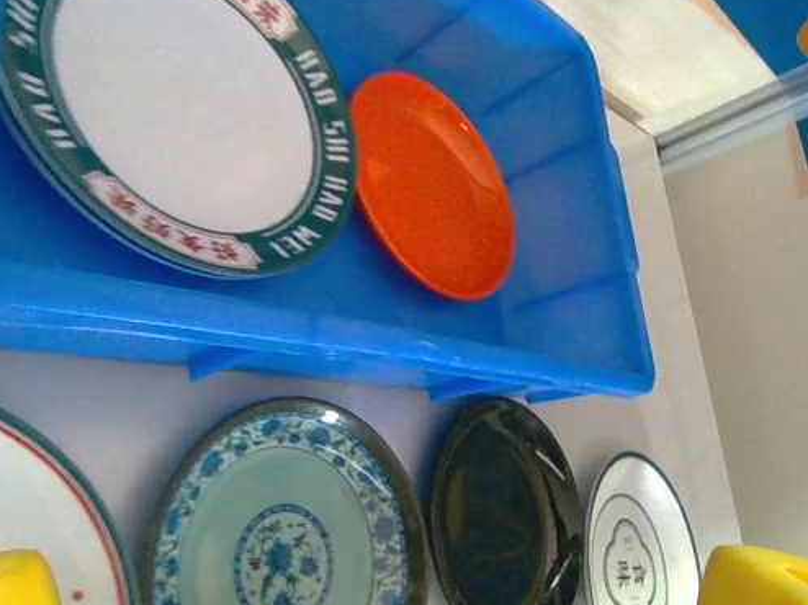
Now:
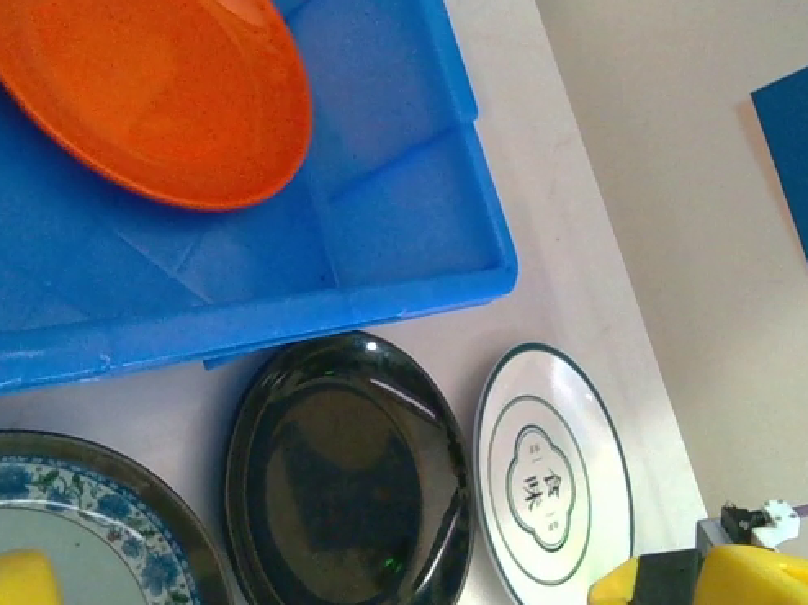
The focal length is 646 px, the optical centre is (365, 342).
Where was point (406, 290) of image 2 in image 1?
[589, 370]
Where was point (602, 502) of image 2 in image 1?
out of view
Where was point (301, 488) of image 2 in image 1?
[470, 505]
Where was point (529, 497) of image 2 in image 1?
[619, 577]
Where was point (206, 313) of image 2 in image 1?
[496, 350]
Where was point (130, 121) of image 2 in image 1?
[406, 231]
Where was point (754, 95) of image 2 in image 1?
out of view
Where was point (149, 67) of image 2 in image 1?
[420, 199]
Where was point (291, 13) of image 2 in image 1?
[508, 178]
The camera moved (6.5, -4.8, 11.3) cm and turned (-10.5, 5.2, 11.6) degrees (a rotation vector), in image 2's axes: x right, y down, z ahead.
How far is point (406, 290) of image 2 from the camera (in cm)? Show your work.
In image 1: (589, 370)
Lens distortion: small
Corrected for the turn = (589, 370) rotated by (10.5, -5.2, -11.6) degrees = (517, 213)
Parallax in x = 517 - 406 = 111 px
Pixels from centre = 517 - 365 = 152 px
Depth = (focal length * move right - pixels from centre * move ahead) / parallax = (646 * 6.5 - 152 * 11.3) / 111 = (4199 - 1717.6) / 111 = 2481.4 / 111 = 22.4 cm
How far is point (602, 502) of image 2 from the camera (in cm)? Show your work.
In image 1: out of view, so can't triangulate
Depth: about 44.7 cm
